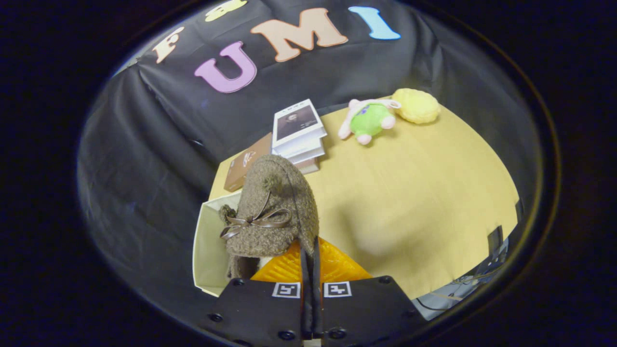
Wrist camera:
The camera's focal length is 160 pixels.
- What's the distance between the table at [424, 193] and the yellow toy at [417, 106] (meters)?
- They're about 0.317 meters apart.
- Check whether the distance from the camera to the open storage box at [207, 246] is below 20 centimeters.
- no
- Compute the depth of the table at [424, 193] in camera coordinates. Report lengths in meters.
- About 0.315 meters from the camera.
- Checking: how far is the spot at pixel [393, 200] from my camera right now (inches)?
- The camera is 13.5 inches from the spot at pixel [393, 200].
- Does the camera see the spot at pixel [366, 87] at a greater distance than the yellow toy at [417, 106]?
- yes
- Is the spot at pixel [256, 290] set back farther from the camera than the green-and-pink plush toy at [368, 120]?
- no
